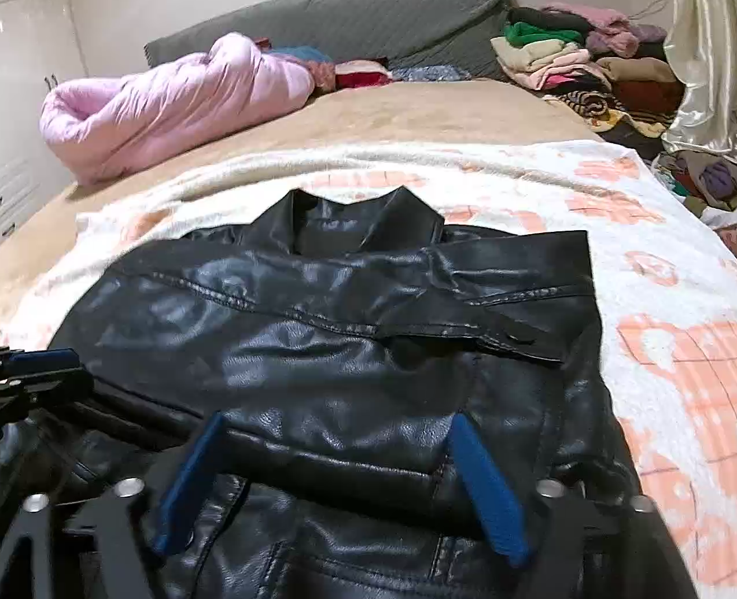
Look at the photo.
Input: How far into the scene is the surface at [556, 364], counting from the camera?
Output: Estimated at 14.6 centimeters.
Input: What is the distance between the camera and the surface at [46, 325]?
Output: That's 29.2 centimeters.
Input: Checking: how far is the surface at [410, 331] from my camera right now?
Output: Depth: 18.3 centimeters.
